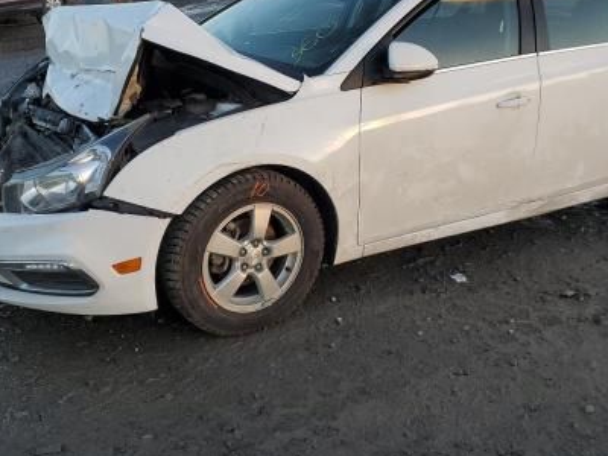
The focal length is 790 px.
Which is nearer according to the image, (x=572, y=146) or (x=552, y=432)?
(x=552, y=432)

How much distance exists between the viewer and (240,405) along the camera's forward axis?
3125mm

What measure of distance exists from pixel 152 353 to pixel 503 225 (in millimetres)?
2505

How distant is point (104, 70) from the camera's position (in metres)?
3.69

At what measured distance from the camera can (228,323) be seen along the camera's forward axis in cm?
355

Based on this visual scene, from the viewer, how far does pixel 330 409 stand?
10.1 ft

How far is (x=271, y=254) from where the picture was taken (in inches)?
141

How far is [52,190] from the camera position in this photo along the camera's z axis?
10.7 feet

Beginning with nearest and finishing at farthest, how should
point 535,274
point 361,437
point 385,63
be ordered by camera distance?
point 361,437 → point 385,63 → point 535,274

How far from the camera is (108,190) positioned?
3163 mm

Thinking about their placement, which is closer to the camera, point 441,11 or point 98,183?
point 98,183

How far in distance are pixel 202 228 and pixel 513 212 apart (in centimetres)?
185

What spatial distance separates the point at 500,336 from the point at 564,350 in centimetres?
29

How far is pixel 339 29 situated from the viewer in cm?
393

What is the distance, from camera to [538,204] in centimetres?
438

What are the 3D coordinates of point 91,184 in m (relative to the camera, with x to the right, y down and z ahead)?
(-0.85, -0.18, 3.19)

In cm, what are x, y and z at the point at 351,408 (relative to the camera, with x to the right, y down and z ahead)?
(19, 70, 310)

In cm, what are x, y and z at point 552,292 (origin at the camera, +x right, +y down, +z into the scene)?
(130, 34, 409)

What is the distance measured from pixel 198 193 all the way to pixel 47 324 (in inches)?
40.9

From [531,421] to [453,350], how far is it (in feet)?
1.88

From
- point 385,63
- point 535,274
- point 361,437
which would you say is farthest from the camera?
point 535,274

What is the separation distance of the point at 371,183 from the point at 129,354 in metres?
1.33

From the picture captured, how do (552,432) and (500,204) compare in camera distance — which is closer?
(552,432)
